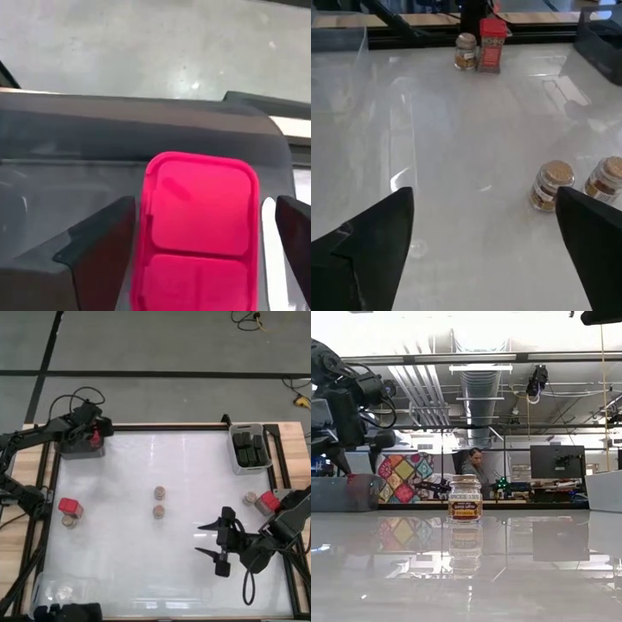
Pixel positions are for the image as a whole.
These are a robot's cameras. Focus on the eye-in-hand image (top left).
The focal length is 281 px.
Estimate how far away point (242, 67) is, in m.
1.172
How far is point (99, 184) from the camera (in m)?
0.183
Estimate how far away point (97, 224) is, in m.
0.078
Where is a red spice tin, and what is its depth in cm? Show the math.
Location: (197, 229)
Endpoints: (140, 231), (258, 235)
Apparent span = sqrt((258 - 140)^2 + (235 - 231)^2) = 118 px
Physical span ≈ 4.4 cm
Depth = focal length * physical span / apparent span = 281 * 4.4 / 118 = 10.5 cm
